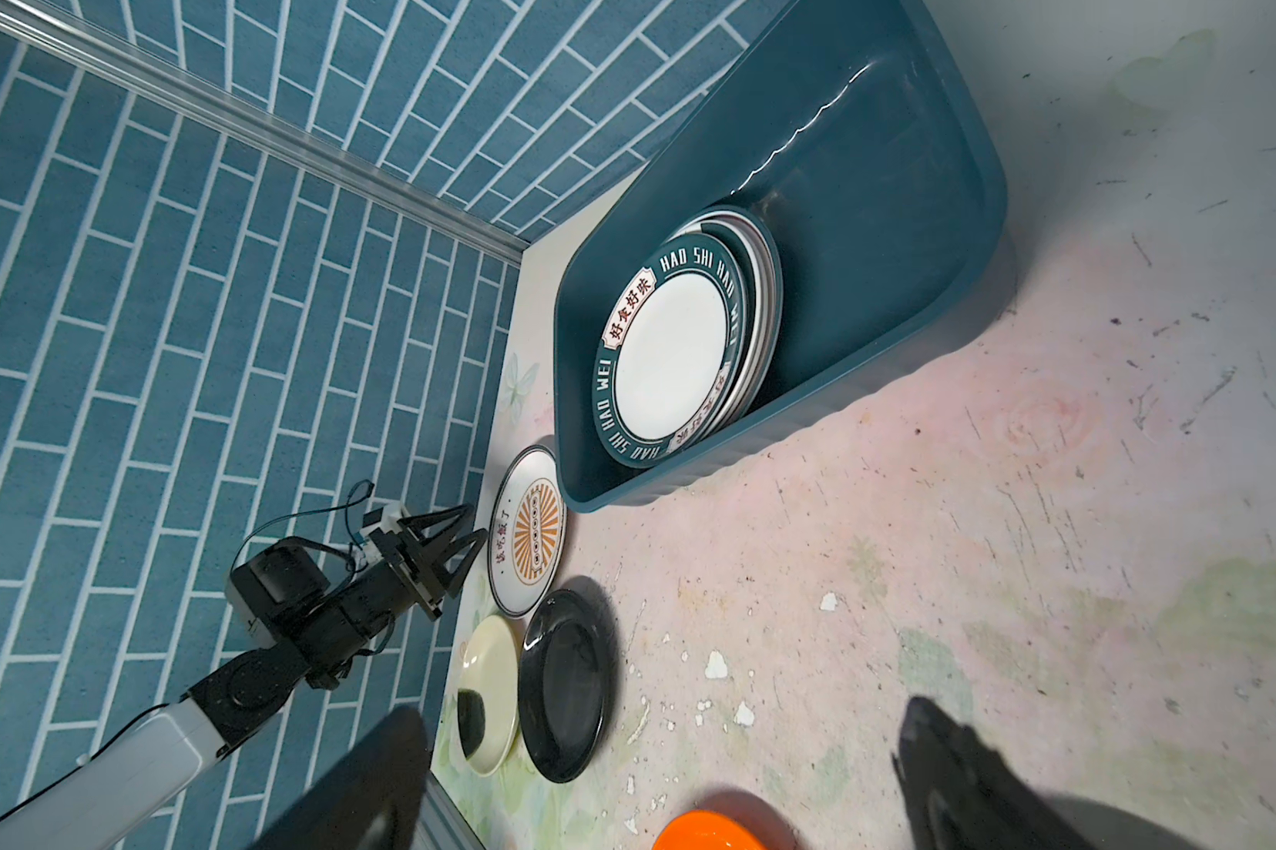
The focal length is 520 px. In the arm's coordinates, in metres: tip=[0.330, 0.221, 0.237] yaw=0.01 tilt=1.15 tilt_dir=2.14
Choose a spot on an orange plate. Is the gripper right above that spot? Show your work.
Orange plate: at (699, 841)
Going straight down, the gripper lands at: (1041, 694)
Gap right in the picture ≈ -0.204 m
Gap up in the picture ≈ -0.081 m
Picture right, in the arm's axes = (cos(yaw), sin(yaw)) = (cos(0.01), sin(0.01)) = (1.000, 0.010)
Picture up, in the arm's axes = (-sin(yaw), cos(yaw)) = (-0.010, 1.000)
Move = gap right · picture right + gap up · picture up = -0.204 · (1.000, 0.010) + (-0.081) · (-0.010, 1.000) = (-0.203, -0.083) m
New position = tip + move = (0.330, 0.221) + (-0.203, -0.083) = (0.127, 0.138) m
Length of the move = √((-0.203)² + (-0.083)²) = 0.219 m
Lined up (within 0.02 m)? 0.219 ≥ 0.02, so no
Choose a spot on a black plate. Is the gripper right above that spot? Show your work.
Black plate: at (565, 667)
Going straight down, the gripper lands at: (1041, 694)
Gap right in the picture ≈ -0.371 m
Gap up in the picture ≈ 0.017 m
Picture right, in the arm's axes = (cos(yaw), sin(yaw)) = (cos(0.01), sin(0.01)) = (1.000, 0.010)
Picture up, in the arm's axes = (-sin(yaw), cos(yaw)) = (-0.010, 1.000)
Move = gap right · picture right + gap up · picture up = -0.371 · (1.000, 0.010) + 0.017 · (-0.010, 1.000) = (-0.371, 0.013) m
New position = tip + move = (0.330, 0.221) + (-0.371, 0.013) = (-0.041, 0.234) m
Length of the move = √((-0.371)² + 0.013²) = 0.371 m
Lined up (within 0.02 m)? 0.371 ≥ 0.02, so no
